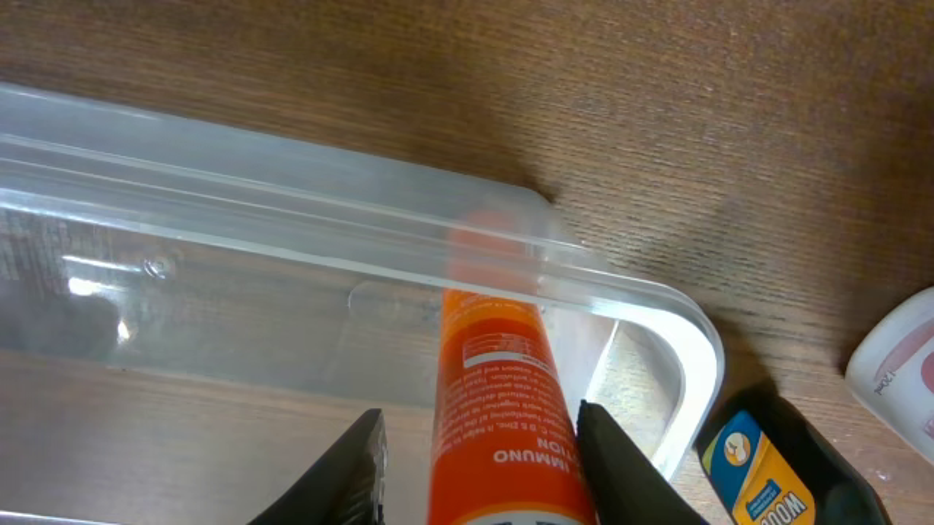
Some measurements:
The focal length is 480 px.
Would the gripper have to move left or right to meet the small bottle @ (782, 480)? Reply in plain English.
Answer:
Right, that's it.
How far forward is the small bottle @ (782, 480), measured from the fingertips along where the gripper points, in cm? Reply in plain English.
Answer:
About 5.8 centimetres.
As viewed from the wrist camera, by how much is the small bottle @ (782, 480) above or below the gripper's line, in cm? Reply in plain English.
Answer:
Nudge it 8.0 centimetres down.
